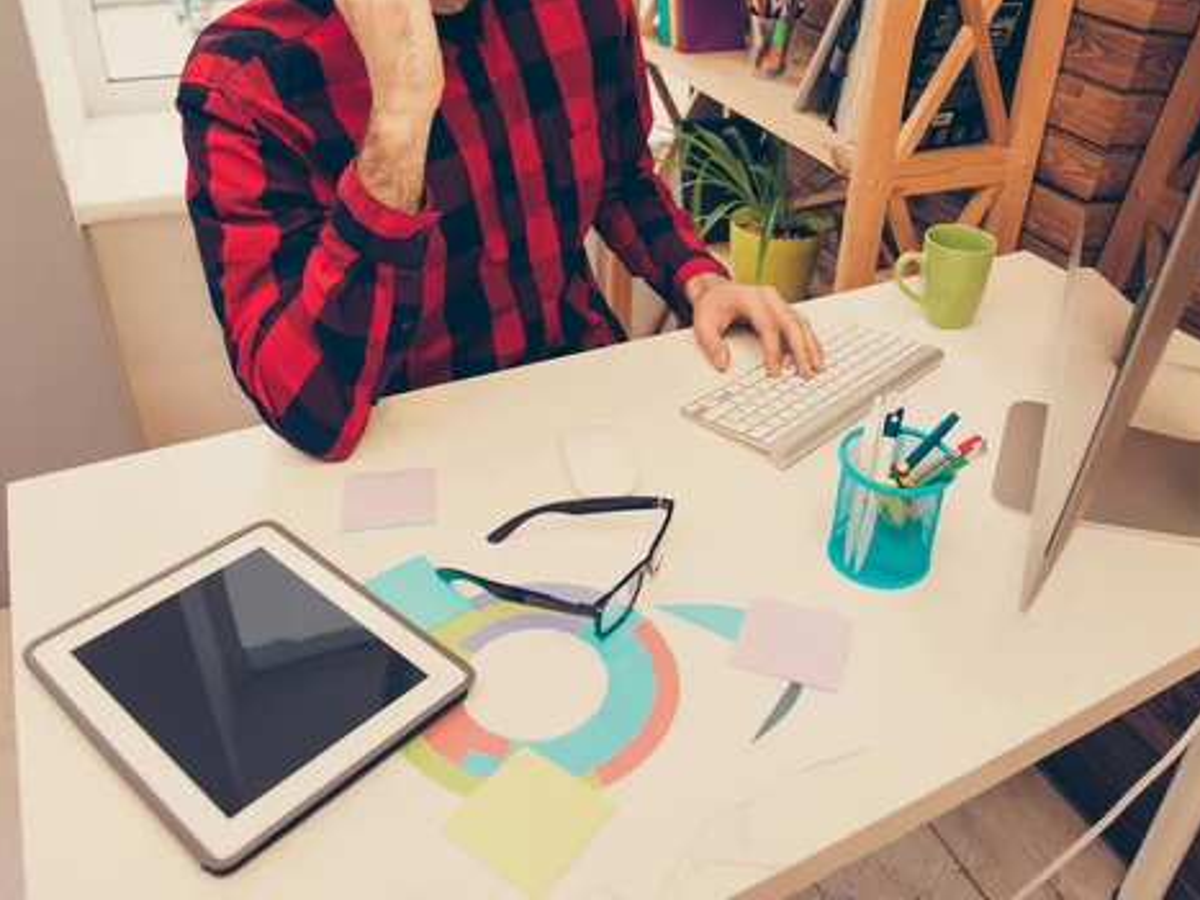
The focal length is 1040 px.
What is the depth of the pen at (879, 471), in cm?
86.8
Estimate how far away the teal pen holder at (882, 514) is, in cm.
85.0
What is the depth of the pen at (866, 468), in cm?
87.0
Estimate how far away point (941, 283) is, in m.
1.230
